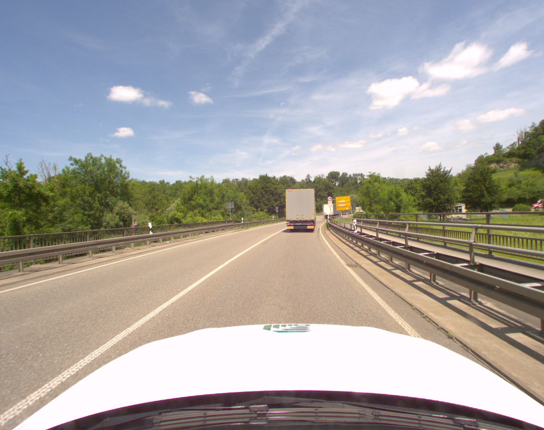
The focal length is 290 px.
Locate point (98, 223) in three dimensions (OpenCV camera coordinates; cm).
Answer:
(-2688, 125, 4632)

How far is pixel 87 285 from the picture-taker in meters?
6.68

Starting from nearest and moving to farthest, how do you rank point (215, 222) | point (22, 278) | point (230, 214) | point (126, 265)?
1. point (22, 278)
2. point (126, 265)
3. point (215, 222)
4. point (230, 214)

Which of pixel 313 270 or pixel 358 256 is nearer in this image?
pixel 313 270

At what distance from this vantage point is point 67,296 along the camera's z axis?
5776 mm

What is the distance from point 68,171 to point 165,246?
157 feet

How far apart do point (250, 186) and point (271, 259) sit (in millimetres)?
58102

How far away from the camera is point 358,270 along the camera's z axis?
25.7ft

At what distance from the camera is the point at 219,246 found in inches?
578

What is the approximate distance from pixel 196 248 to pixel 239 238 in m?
6.25

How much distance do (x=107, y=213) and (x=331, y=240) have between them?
45038 millimetres

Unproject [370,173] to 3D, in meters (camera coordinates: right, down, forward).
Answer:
(14.22, -5.93, 40.99)

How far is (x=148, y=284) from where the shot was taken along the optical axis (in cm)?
679

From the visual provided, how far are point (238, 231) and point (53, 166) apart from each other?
38493 mm

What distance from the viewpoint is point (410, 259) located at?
599cm

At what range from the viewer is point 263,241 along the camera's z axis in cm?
1734

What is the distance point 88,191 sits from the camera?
144 ft

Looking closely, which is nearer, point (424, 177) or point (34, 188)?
point (34, 188)

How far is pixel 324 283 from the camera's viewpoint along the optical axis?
6.45 m

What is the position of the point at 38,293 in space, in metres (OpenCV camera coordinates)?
(-4.80, 1.60, 6.18)

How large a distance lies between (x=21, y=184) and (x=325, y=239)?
17342mm

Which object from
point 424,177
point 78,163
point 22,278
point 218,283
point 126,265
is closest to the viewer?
point 218,283

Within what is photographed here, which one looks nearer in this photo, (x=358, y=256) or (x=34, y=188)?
(x=358, y=256)
